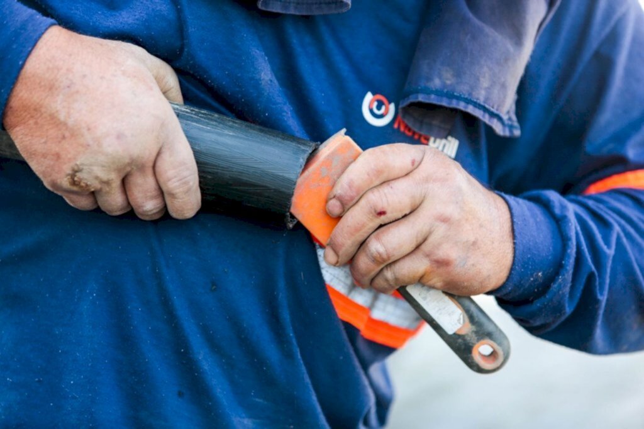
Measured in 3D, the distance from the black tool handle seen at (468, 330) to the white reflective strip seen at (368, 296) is 8 cm.
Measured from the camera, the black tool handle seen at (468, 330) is 63 cm away.
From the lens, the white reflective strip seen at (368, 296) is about 68 cm away.
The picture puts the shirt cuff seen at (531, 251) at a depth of 65 cm.
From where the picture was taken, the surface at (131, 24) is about 59 cm away.
